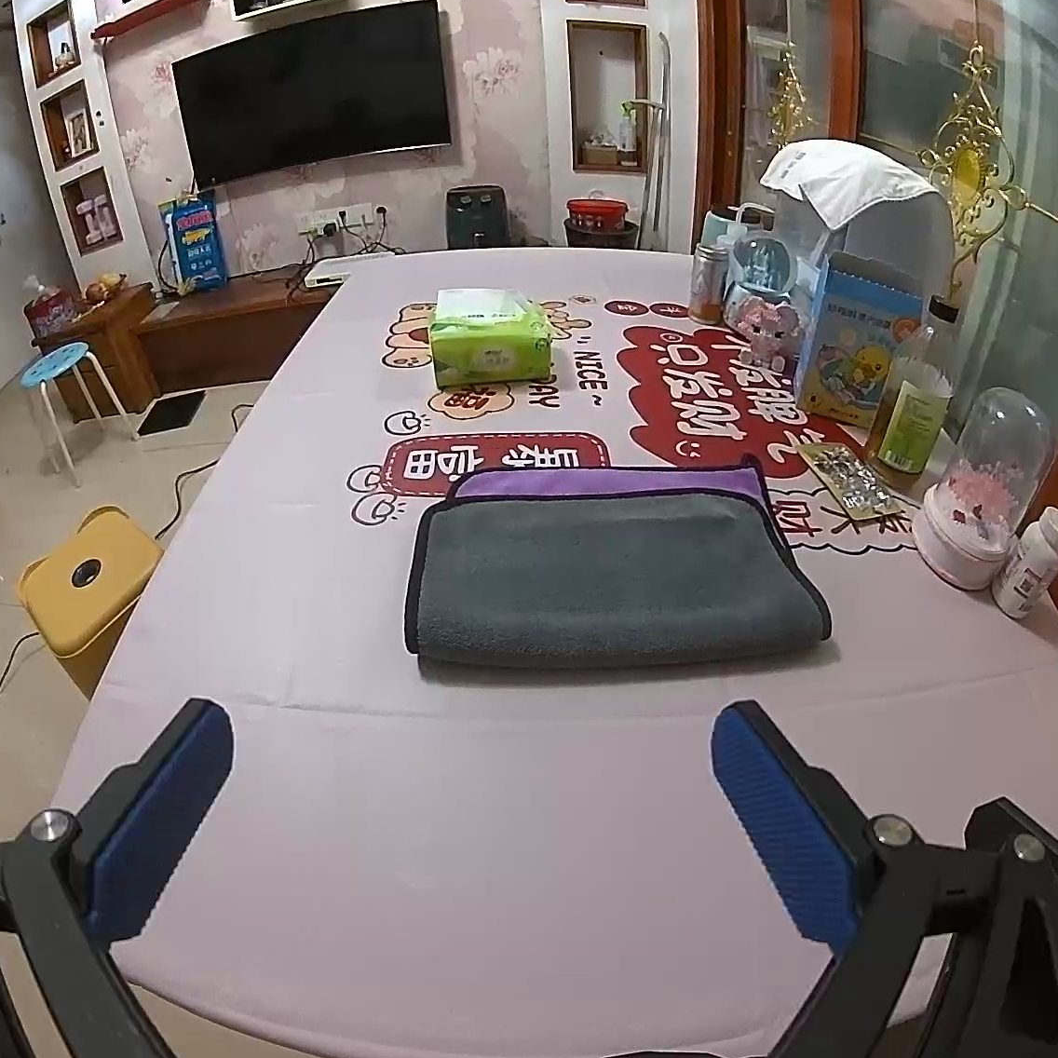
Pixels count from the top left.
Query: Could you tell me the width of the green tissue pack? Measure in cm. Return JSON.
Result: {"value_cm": 13.8}
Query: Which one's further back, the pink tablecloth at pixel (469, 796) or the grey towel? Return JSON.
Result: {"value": "grey towel"}
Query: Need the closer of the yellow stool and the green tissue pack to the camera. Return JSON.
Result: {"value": "green tissue pack"}
